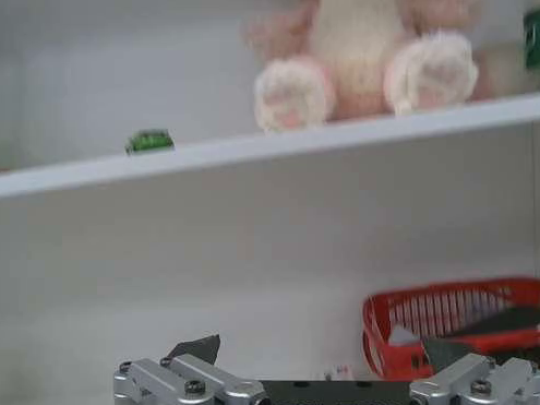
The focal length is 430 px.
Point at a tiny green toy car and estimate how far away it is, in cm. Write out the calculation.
Location: (151, 141)
Edge pixels: (127, 144), (170, 137)
Span in the image = sqrt((170 - 127)^2 + (144 - 137)^2) = 44 px
Physical span: about 4.2 cm
Distance = focal length * physical span / span in the image = 430 * 4.2 / 44 = 41.0 cm
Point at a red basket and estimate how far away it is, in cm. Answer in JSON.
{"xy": [470, 314], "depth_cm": 61.0}
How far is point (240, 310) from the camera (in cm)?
63.7
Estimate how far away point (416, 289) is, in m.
0.61
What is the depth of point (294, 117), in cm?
37.8
